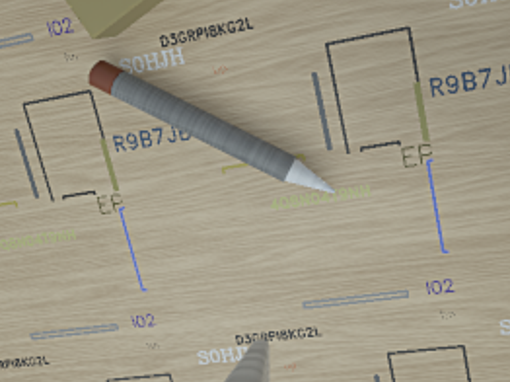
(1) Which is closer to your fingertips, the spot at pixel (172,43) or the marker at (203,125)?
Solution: marker at (203,125)
